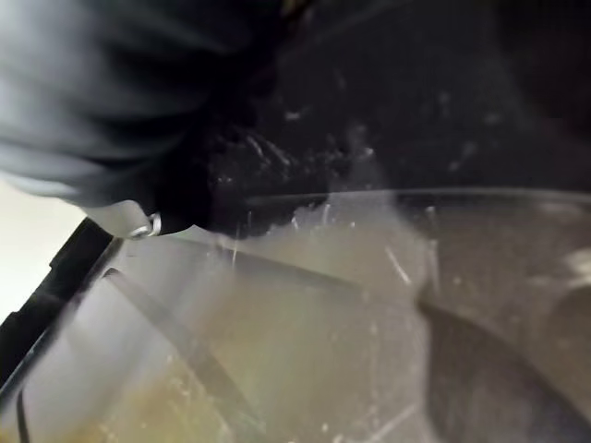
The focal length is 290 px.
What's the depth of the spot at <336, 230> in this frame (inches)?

About 5.1 in.

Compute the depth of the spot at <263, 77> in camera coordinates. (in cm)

9.9 cm, roughly.

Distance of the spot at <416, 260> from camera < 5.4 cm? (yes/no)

No.

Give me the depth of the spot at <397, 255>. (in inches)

It's 4.3 in away.

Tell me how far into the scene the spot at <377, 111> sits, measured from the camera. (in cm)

9.5 cm.

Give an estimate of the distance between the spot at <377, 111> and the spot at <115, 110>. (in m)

It's about 0.083 m.

